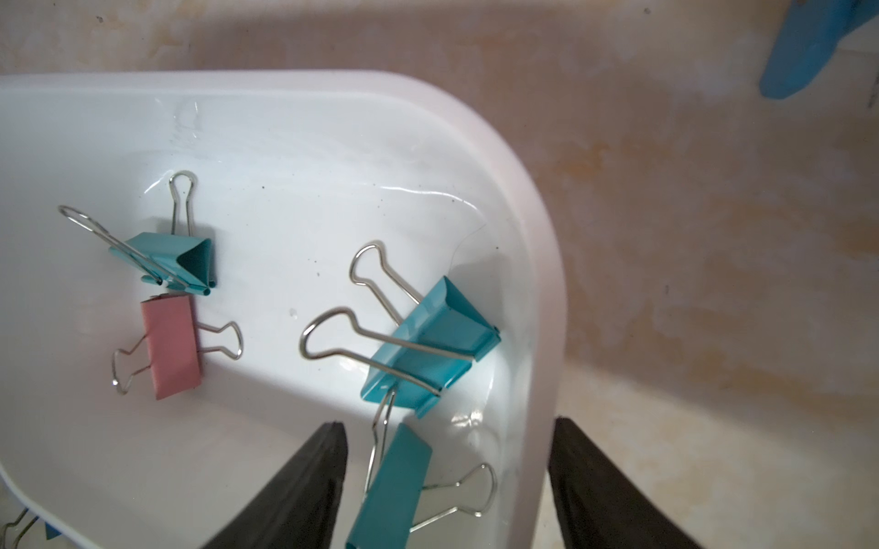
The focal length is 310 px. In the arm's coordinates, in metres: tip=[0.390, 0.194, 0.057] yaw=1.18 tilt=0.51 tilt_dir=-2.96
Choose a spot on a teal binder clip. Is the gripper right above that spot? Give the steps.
Teal binder clip: at (172, 258)
Going straight down, the gripper lands at: (470, 385)
Offset right in the image: about -0.156 m
Offset up in the image: about 0.054 m
Image right, in the arm's axes = (cos(yaw), sin(yaw)) = (cos(1.18), sin(1.18)) = (0.381, 0.925)
Image up, in the arm's axes = (-sin(yaw), cos(yaw)) = (-0.925, 0.381)
Move = offset right * image right + offset up * image up = -0.156 * (0.381, 0.925) + 0.054 * (-0.925, 0.381) = (-0.109, -0.124) m
Target = tip + move = (0.390, 0.194) + (-0.109, -0.124) = (0.281, 0.070) m
Distance to move = sqrt((-0.109)^2 + (-0.124)^2) = 0.165 m
Lined up (within 0.02 m)? 0.165 >= 0.02, so no
